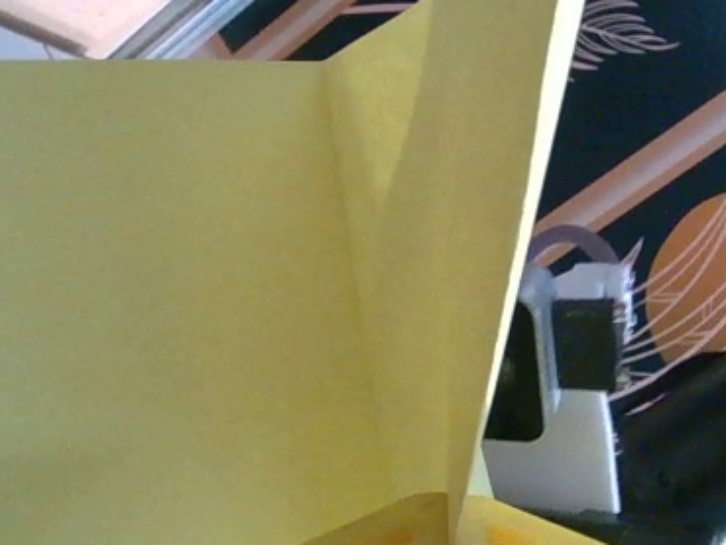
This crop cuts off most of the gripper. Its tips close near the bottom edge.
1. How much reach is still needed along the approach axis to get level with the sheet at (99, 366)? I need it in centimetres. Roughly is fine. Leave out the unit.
6
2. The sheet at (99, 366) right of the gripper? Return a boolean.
false
